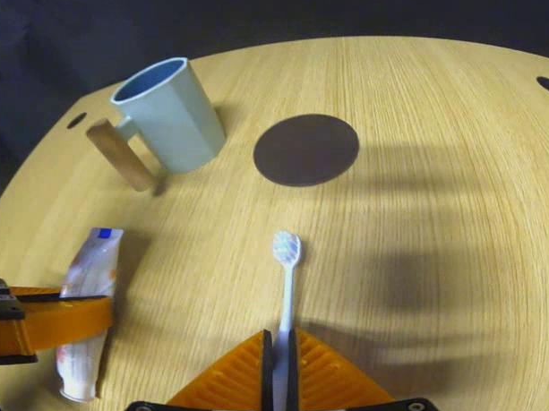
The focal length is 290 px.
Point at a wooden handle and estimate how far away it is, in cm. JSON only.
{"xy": [104, 136], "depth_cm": 17.2}
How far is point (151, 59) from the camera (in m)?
0.457
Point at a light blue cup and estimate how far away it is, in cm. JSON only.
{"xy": [159, 98], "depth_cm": 18.2}
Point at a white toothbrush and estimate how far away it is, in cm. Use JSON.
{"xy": [287, 244], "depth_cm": 18.5}
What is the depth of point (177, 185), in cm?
25.4
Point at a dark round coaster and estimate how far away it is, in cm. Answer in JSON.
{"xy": [306, 148], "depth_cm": 23.9}
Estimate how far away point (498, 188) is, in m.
0.171
